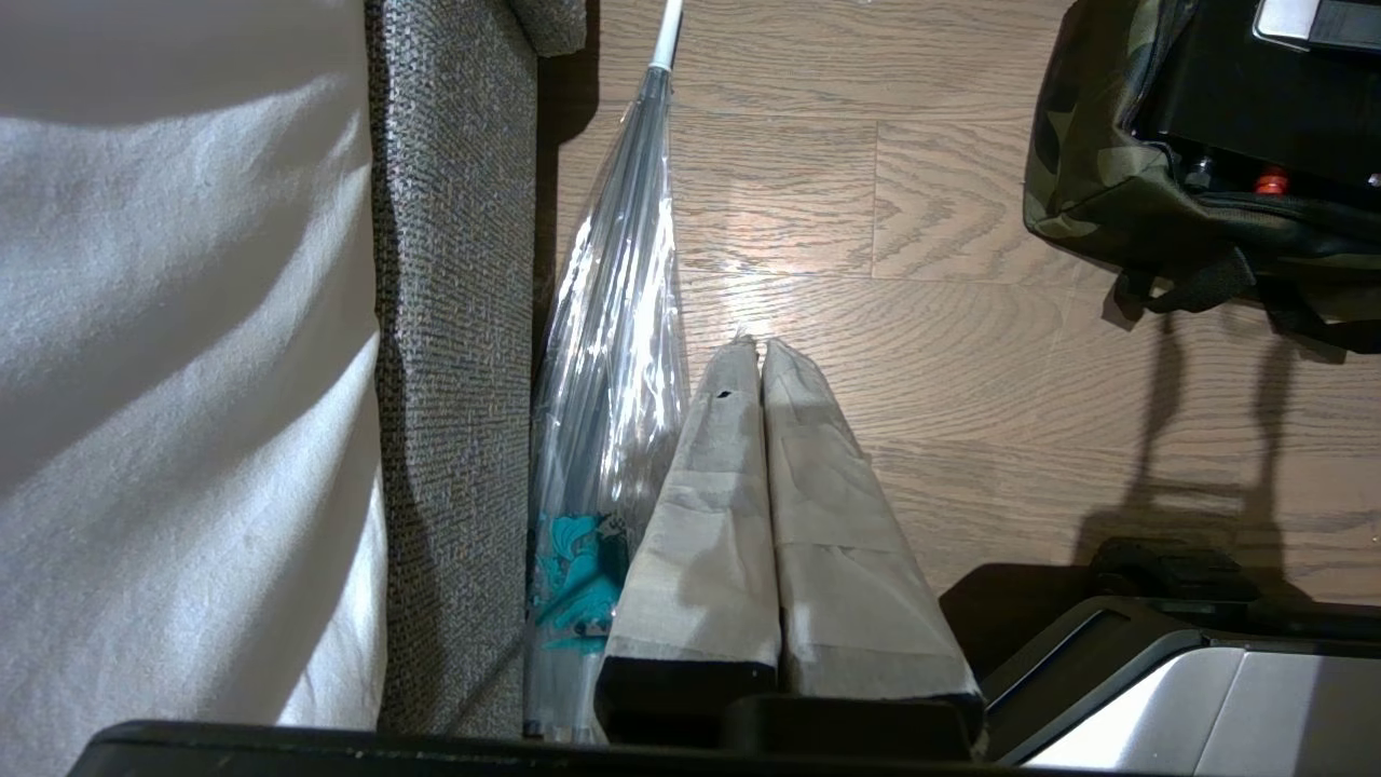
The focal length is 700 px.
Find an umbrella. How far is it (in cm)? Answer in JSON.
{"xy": [611, 379], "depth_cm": 53.4}
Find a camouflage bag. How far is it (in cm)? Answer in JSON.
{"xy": [1258, 246], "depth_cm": 45.3}
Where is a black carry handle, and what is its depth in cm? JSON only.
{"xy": [1225, 278], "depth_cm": 45.9}
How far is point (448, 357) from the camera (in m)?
0.317
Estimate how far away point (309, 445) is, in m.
0.216
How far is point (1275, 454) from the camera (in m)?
0.579
